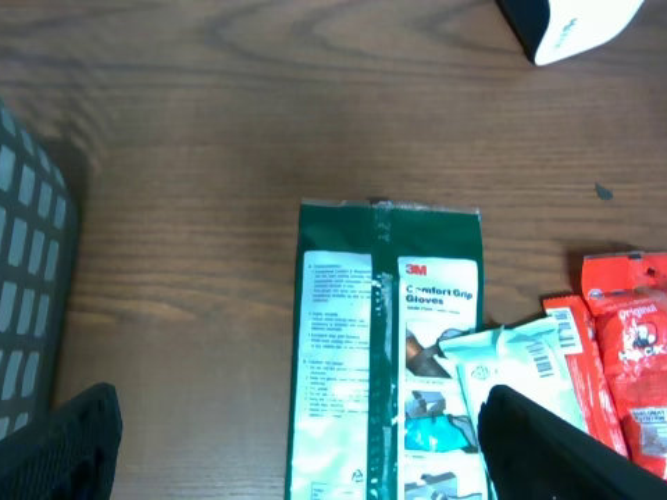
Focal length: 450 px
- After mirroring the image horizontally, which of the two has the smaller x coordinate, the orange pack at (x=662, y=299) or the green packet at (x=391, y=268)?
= the orange pack
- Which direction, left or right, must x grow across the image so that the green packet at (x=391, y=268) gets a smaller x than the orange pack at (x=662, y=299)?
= right
